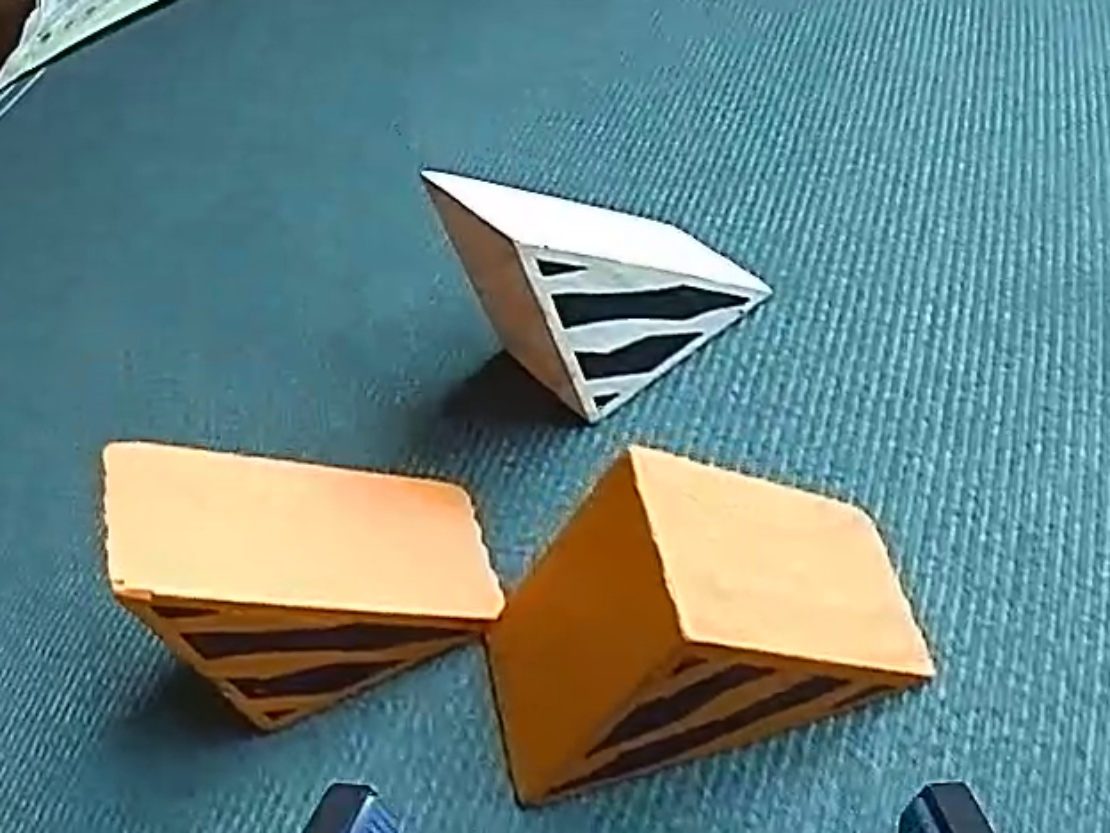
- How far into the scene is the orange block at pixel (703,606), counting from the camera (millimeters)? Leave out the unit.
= 123
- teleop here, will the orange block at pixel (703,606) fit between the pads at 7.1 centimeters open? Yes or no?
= yes
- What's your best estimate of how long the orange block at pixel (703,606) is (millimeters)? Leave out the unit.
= 56
